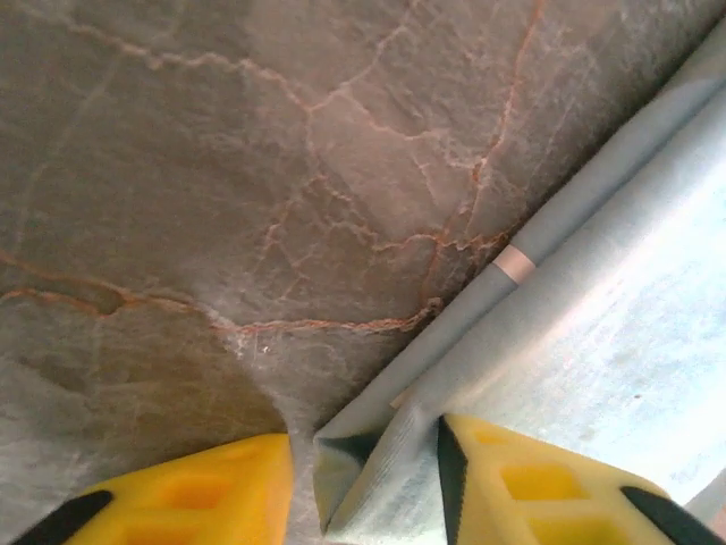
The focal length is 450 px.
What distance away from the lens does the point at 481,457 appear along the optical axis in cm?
7.1

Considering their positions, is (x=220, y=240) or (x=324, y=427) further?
(x=324, y=427)

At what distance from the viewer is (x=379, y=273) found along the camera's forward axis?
0.08m

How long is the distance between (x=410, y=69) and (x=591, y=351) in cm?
8.4

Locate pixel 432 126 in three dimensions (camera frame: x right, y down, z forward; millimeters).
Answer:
(11, -22, 67)

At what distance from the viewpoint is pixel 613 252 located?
7.9 centimetres

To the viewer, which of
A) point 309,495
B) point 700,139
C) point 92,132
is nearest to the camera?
point 92,132

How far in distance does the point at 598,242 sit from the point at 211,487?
0.252 feet

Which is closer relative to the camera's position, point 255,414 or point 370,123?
point 370,123

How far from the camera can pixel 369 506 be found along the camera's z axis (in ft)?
0.30

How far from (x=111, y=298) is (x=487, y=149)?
0.201ft

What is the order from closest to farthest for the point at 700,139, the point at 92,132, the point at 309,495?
1. the point at 92,132
2. the point at 700,139
3. the point at 309,495

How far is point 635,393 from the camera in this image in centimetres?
14.0

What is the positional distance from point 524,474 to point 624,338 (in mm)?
64

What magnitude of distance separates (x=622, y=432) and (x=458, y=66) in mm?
146

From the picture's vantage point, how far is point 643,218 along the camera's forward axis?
7.7 centimetres

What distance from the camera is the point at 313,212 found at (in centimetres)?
6.6

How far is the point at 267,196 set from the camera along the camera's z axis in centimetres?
6.2

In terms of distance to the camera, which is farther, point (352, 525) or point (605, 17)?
point (352, 525)

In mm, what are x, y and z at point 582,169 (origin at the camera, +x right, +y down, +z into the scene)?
(42, -19, 82)

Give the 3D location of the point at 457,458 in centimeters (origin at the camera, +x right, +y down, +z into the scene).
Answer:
(1.7, 3.2, 7.6)

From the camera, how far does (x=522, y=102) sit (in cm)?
7.1

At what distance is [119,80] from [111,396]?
0.05 metres
